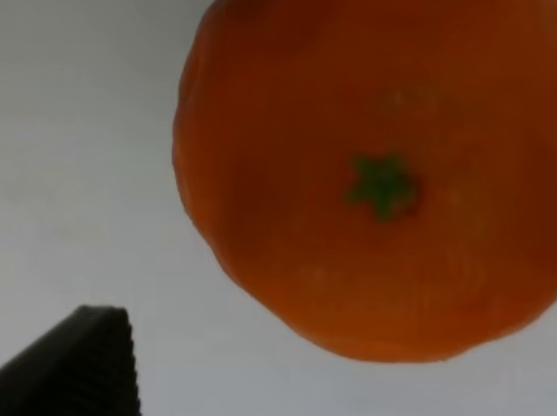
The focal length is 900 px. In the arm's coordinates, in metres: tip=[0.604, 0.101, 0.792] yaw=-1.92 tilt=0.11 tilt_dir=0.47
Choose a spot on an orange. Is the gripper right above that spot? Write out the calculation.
Orange: at (396, 136)
Where the gripper would land: (431, 293)
Error right in the image ≈ -0.005 m
Error up in the image ≈ 0.024 m
Image right, in the arm's axes = (cos(yaw), sin(yaw)) = (cos(-1.92), sin(-1.92)) = (-0.342, -0.940)
Image up, in the arm's axes = (-sin(yaw), cos(yaw)) = (0.940, -0.342)
Move = error right × image right + error up × image up = -0.005 × (-0.342, -0.940) + 0.024 × (0.940, -0.342) = (0.024, -0.004) m
Goal = tip + move = (0.604, 0.101) + (0.024, -0.004) = (0.628, 0.097) m
Length of the move = √(0.024² + (-0.004)²) = 0.024 m
Lined up (within 0.02 m)? 0.024 ≥ 0.02, so no
